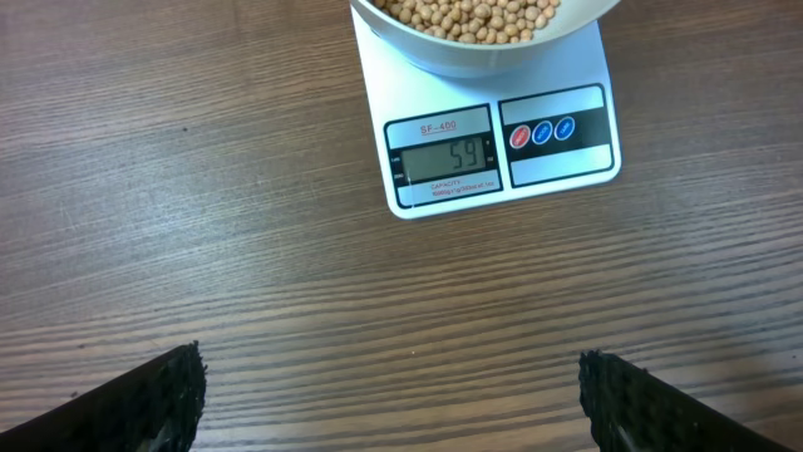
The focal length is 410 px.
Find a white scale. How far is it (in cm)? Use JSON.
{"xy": [506, 137], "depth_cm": 25.6}
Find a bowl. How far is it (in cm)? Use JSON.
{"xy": [449, 58], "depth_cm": 19.1}
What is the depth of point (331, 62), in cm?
28.0
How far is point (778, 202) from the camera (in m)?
0.273
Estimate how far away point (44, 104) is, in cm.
28.1
